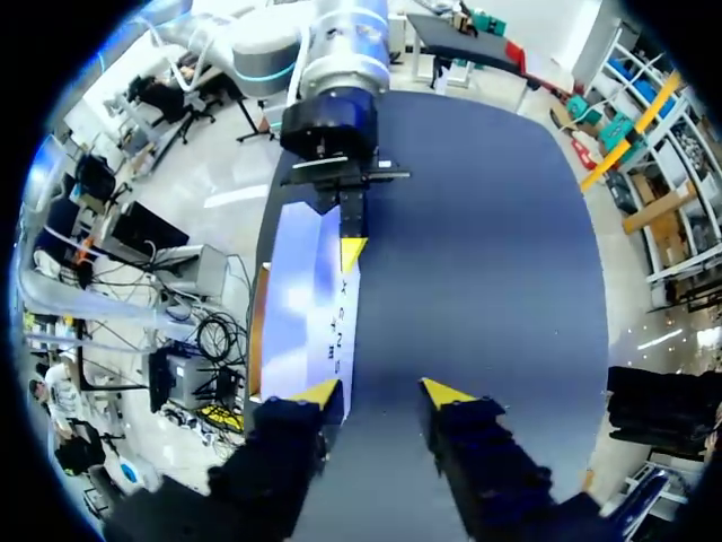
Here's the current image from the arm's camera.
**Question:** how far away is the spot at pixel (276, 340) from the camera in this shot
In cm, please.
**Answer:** Roughly 15.6 cm from the viewpoint.

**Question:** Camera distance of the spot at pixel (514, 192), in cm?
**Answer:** It's roughly 38.3 cm from the lens.

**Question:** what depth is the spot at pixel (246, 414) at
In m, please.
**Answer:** Its depth is about 0.306 m.

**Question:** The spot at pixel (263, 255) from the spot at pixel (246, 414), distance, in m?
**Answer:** It's about 0.271 m.

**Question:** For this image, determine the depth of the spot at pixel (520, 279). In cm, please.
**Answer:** The depth is 34.4 cm.

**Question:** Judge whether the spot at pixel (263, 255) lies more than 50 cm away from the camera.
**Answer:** no

